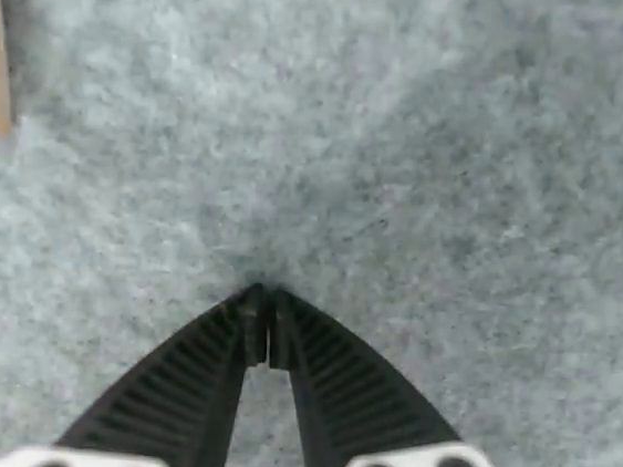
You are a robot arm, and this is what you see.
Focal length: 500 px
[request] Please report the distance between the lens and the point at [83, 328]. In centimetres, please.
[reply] around 11.8 cm
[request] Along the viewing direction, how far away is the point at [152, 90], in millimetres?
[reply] around 104 mm
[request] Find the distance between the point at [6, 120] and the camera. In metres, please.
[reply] around 0.099 m
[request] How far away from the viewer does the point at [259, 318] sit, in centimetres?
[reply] around 10.9 cm
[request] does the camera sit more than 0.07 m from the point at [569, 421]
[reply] yes
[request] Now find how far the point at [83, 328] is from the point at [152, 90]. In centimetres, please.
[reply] around 5.8 cm
